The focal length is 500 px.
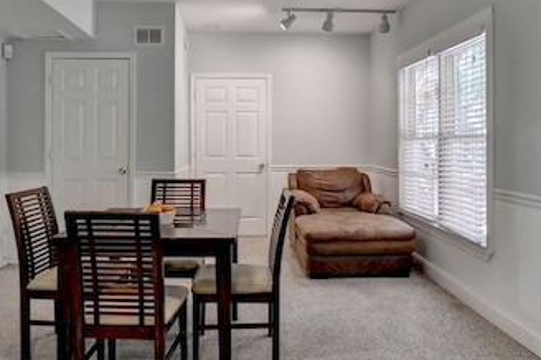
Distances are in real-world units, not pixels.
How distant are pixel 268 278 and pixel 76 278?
3.74 feet

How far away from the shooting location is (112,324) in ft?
7.70

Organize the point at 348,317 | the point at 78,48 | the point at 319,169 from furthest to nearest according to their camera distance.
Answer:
the point at 319,169
the point at 78,48
the point at 348,317

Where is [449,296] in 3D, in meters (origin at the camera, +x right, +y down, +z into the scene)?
(1.41, 0.90, 4.34)

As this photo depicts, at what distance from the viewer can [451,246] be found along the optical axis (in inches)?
174

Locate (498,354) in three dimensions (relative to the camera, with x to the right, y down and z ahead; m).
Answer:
(1.32, 1.00, 3.26)

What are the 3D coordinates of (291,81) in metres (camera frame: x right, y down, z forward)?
(0.25, -1.29, 6.53)

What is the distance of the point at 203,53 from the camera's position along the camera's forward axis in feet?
20.9

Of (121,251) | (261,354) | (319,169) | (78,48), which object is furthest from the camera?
(319,169)

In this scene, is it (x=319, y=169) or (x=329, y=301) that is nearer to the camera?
(x=329, y=301)

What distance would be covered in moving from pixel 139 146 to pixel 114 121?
1.19ft

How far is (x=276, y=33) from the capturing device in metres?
6.44

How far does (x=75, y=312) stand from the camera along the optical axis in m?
2.31

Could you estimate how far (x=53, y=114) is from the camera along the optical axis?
4965 mm

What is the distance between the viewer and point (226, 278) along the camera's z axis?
2.59 metres

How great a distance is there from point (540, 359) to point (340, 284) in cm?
172

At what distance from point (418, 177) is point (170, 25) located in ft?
9.51

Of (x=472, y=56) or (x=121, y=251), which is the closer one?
(x=121, y=251)

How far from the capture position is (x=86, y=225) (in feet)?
7.22

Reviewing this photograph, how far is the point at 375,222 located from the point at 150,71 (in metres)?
2.66

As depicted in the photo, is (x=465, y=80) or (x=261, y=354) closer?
(x=261, y=354)

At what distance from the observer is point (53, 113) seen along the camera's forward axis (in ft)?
16.3

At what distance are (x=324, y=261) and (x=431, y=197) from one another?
1.14 metres
